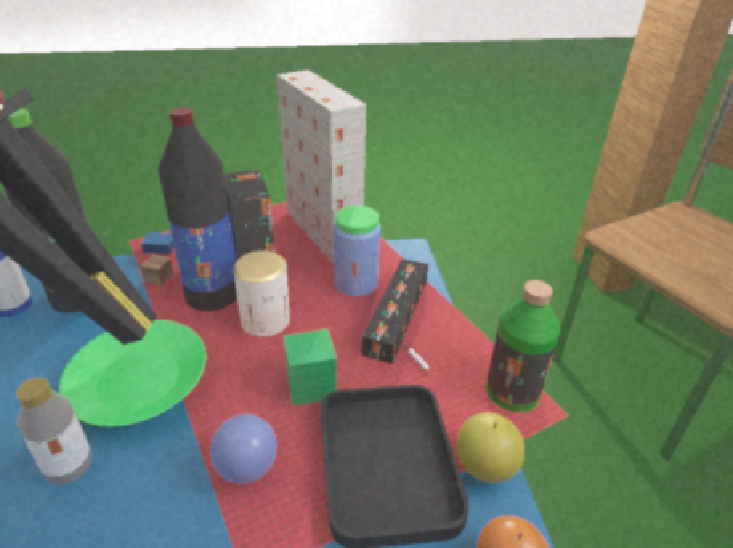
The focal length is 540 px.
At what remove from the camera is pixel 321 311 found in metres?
0.846

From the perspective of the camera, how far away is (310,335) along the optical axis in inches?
27.48

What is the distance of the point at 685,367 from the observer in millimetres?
1721

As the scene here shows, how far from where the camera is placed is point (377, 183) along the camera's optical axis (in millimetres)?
2643

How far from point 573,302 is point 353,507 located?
3.826ft

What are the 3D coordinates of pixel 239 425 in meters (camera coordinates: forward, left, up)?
(0.587, 0.138, -0.163)

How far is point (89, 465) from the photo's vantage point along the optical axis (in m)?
0.623

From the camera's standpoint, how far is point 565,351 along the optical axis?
175.9 centimetres

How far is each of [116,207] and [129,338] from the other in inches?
93.65

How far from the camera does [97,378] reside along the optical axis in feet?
2.357

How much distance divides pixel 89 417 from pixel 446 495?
0.431 metres

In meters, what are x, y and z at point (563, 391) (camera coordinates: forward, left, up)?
(1.629, -0.577, -0.341)

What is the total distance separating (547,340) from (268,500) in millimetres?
360

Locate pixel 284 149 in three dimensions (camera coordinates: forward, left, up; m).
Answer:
(0.990, 0.155, 0.235)

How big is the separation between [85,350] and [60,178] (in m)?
0.240

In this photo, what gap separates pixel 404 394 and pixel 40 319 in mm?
568

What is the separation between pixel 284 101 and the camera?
3.018ft

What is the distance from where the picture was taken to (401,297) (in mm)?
819
